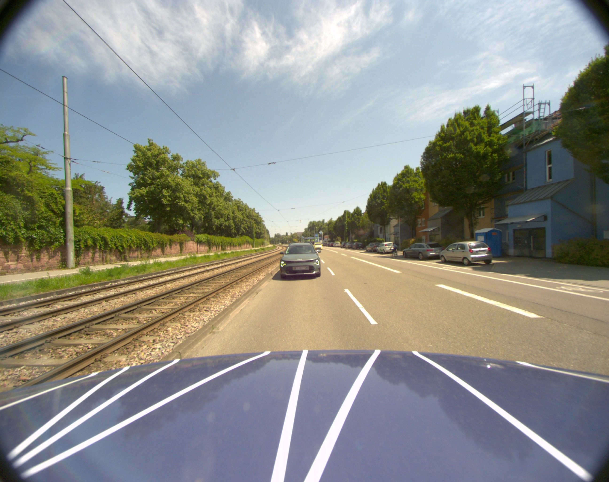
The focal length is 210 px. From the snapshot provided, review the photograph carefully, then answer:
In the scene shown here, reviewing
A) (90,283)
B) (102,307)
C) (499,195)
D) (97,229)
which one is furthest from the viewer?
(499,195)

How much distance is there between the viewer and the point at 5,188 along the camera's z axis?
35.4ft

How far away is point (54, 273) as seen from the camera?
38.9ft

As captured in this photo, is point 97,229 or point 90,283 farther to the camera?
point 97,229

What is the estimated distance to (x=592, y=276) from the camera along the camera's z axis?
922 cm

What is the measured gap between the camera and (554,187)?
14.3m

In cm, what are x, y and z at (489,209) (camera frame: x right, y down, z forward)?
(1820, -333, 2110)

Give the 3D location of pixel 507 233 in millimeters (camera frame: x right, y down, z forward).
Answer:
(18261, -889, 19335)

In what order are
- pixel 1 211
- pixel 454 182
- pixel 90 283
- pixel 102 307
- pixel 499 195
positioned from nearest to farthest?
1. pixel 102 307
2. pixel 90 283
3. pixel 1 211
4. pixel 454 182
5. pixel 499 195

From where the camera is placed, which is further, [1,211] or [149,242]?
[149,242]

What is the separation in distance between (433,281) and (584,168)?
15.0 meters

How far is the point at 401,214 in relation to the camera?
3009cm

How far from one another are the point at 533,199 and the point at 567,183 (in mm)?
1732

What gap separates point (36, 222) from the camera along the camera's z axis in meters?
11.5

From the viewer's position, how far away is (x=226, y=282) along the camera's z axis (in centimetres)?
1005

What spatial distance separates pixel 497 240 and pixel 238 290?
62.2ft

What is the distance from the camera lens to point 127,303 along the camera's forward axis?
6.70 meters

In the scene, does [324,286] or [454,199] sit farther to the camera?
[454,199]

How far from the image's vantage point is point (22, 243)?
10.9 metres

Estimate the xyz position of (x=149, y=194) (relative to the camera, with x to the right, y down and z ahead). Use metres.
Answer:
(-19.74, -6.07, 26.93)

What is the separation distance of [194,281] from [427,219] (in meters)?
33.0

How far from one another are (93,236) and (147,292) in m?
11.2

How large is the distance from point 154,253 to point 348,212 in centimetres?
5861
